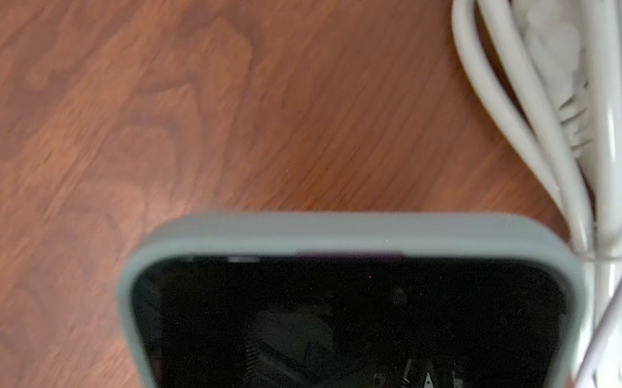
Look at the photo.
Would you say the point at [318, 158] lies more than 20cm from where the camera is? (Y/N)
N

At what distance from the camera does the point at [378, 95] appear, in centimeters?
The point at [378, 95] sits about 13.0cm away.

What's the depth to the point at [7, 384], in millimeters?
Somewhere near 156mm.

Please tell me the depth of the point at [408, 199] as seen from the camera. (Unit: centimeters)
About 14.0cm.

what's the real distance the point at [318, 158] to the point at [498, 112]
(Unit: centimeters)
Somewhere around 6.1cm.

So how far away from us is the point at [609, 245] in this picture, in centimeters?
About 11.1cm.

